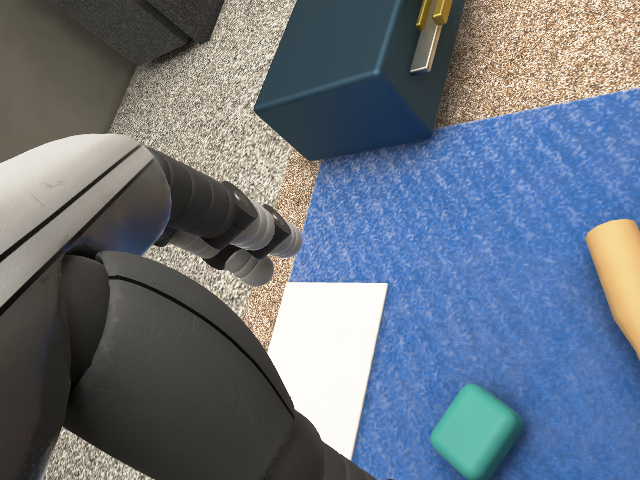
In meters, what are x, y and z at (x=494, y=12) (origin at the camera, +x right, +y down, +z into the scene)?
(0.198, -0.258, 0.628)

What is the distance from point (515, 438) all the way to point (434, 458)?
2.88 inches

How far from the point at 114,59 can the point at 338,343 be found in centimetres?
231.8

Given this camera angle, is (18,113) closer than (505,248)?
No

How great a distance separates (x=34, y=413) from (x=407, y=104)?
1.710 feet

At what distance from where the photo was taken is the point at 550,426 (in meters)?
0.400

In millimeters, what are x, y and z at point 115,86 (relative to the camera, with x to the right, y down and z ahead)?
(-910, -683, 2466)

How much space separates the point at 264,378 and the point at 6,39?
2.497 meters

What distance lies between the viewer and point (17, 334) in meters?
0.065

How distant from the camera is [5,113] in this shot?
2.120 metres

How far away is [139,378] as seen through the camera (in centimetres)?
8.0

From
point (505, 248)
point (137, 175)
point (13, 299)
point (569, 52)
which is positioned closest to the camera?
point (13, 299)

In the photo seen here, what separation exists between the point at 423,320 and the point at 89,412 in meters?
0.445

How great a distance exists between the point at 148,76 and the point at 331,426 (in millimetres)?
2220

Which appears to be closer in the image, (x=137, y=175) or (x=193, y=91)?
(x=137, y=175)

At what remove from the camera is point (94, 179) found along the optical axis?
101 millimetres

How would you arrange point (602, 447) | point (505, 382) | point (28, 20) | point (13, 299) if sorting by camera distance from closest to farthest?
1. point (13, 299)
2. point (602, 447)
3. point (505, 382)
4. point (28, 20)

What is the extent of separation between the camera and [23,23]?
2185mm

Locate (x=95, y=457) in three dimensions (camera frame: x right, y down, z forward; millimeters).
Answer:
(-608, 589, 1500)

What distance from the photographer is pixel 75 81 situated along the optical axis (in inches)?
91.76

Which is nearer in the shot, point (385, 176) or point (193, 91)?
point (385, 176)

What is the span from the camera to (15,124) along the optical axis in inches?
84.47

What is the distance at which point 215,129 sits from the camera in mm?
1831
